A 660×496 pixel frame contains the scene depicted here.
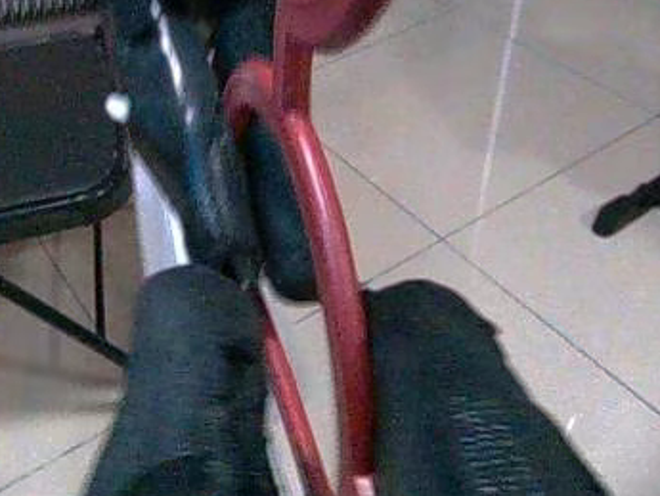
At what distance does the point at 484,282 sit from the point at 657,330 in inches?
9.26

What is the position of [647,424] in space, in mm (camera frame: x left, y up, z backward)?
(-390, -218, -999)

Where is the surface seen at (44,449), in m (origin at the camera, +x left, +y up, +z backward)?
(0.368, -0.258, -0.958)

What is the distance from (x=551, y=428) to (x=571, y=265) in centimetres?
116.4

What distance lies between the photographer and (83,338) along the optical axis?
898 mm

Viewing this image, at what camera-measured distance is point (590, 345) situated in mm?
1081

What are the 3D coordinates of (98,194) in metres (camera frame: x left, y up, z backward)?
(0.250, 0.058, -0.804)

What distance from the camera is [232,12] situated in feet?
0.501

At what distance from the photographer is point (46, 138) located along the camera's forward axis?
2.812 ft

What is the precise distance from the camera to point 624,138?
1397 millimetres

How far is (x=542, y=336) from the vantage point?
1091 millimetres

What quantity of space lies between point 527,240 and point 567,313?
149mm

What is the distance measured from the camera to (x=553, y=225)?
4.092 ft

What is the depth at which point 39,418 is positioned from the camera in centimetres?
98.9

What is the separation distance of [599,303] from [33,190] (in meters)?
0.786

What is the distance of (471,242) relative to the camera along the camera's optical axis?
4.005 feet
